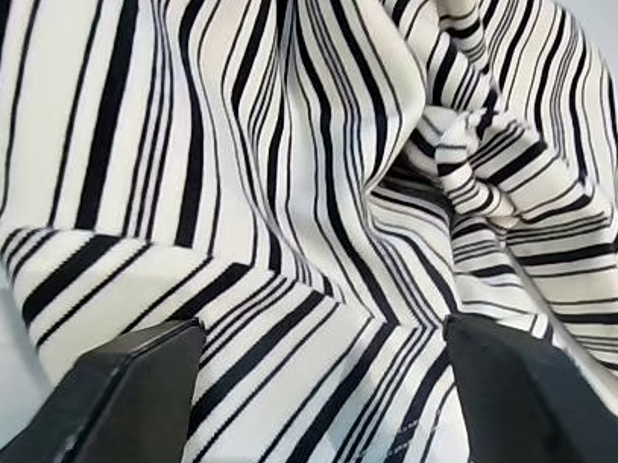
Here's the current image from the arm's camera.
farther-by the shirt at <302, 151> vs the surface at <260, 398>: 6.3 centimeters.
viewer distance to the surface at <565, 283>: 17.0 centimeters.
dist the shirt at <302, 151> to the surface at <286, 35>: 4.1 centimeters.
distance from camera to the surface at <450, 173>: 16.9 centimeters.
